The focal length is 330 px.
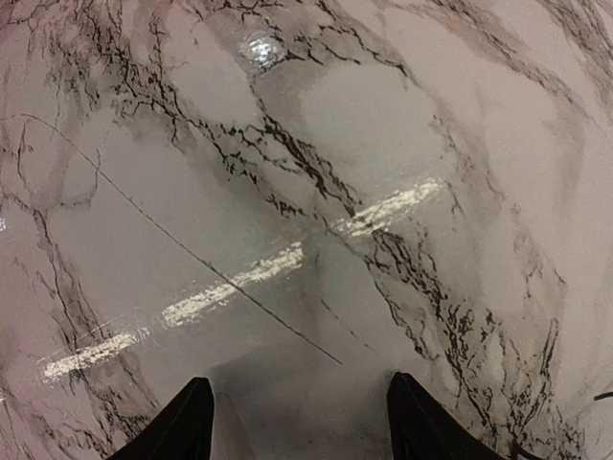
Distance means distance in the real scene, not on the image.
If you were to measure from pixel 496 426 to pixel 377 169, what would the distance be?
103mm

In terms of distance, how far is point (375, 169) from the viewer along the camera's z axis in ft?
0.34

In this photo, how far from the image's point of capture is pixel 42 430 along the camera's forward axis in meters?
0.10

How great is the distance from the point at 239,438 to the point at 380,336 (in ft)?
0.20

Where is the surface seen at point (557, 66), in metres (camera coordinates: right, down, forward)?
(0.111, -0.069, 0.099)

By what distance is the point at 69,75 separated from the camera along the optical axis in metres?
0.12

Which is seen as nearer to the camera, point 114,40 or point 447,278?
point 447,278

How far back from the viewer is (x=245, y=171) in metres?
0.11

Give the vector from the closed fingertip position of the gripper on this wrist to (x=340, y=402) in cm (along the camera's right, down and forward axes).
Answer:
(1.2, 0.5, 0.3)

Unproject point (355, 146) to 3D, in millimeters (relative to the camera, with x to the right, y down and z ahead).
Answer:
(18, -26, 104)

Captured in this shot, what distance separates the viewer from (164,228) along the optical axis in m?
0.11

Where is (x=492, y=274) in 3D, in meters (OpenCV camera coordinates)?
(0.064, 0.015, 0.096)

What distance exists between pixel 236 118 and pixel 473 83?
8.7cm

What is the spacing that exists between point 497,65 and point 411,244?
0.263 feet

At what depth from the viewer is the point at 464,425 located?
91 mm

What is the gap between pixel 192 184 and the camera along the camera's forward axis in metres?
0.11

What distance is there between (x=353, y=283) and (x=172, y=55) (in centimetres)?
11.0

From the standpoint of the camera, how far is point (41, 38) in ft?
0.41

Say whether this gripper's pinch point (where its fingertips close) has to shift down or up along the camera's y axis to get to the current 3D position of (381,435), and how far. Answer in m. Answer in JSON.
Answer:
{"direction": "down", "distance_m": 0.018}

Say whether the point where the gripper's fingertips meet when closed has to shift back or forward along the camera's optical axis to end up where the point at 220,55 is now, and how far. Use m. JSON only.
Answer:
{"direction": "forward", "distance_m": 0.018}

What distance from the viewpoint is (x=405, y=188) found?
0.10 m

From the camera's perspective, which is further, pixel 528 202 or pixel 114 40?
pixel 114 40

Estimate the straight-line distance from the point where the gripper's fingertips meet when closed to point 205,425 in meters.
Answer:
0.03

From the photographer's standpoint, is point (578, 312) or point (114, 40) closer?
point (578, 312)

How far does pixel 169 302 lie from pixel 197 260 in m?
0.02
